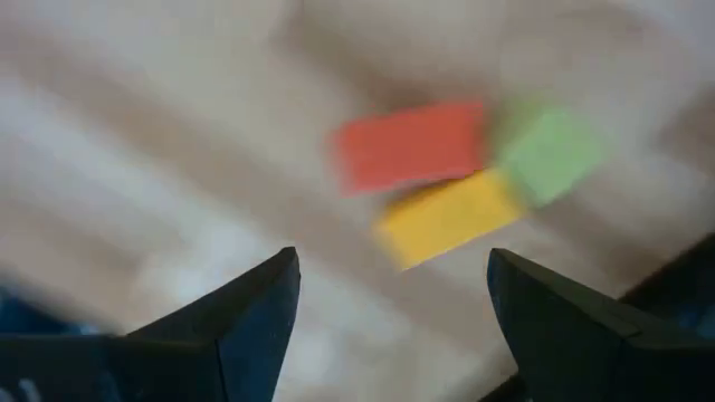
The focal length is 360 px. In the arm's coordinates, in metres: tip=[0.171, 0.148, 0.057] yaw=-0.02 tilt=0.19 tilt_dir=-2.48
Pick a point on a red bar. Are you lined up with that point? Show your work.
Red bar: pixel (412, 142)
Going straight down, the gripper lands at: (405, 191)
Offset right in the image ≈ 0.002 m
Offset up in the image ≈ 0.022 m
Image right, in the arm's axes = (cos(yaw), sin(yaw)) = (cos(-0.02), sin(-0.02)) = (1.000, -0.020)
Image up, in the arm's axes = (-sin(yaw), cos(yaw)) = (0.020, 1.000)
Move = offset right × image right + offset up × image up = 0.002 × (1.000, -0.020) + 0.022 × (0.020, 1.000) = (0.002, 0.022) m
Goal = tip + move = (0.171, 0.148) + (0.002, 0.022) = (0.173, 0.170) m
Distance to move = √(0.002² + 0.022²) = 0.022 m
Lined up (within 0.02 m)? 0.022 ≥ 0.02, so no
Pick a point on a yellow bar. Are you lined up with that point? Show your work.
Yellow bar: pixel (449, 216)
Going straight down, the gripper lands at: (405, 191)
Offset right in the image ≈ 0.020 m
Offset up in the image ≈ -0.012 m
Image right, in the arm's axes = (cos(yaw), sin(yaw)) = (cos(-0.02), sin(-0.02)) = (1.000, -0.020)
Image up, in the arm's axes = (-sin(yaw), cos(yaw)) = (0.020, 1.000)
Move = offset right × image right + offset up × image up = 0.020 × (1.000, -0.020) + (-0.012) × (0.020, 1.000) = (0.020, -0.012) m
Goal = tip + move = (0.171, 0.148) + (0.020, -0.012) = (0.191, 0.136) m
Distance to move = √(0.020² + (-0.012)²) = 0.023 m
Lined up (within 0.02 m)? 0.023 ≥ 0.02, so no
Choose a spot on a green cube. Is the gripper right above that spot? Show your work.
Green cube: pixel (549, 151)
Going straight down, the gripper lands at: (405, 191)
Offset right in the image ≈ 0.061 m
Offset up in the image ≈ 0.015 m
Image right, in the arm's axes = (cos(yaw), sin(yaw)) = (cos(-0.02), sin(-0.02)) = (1.000, -0.020)
Image up, in the arm's axes = (-sin(yaw), cos(yaw)) = (0.020, 1.000)
Move = offset right × image right + offset up × image up = 0.061 × (1.000, -0.020) + 0.015 × (0.020, 1.000) = (0.061, 0.014) m
Goal = tip + move = (0.171, 0.148) + (0.061, 0.014) = (0.232, 0.162) m
Distance to move = √(0.061² + 0.014²) = 0.063 m
Lined up (within 0.02 m)? 0.063 ≥ 0.02, so no
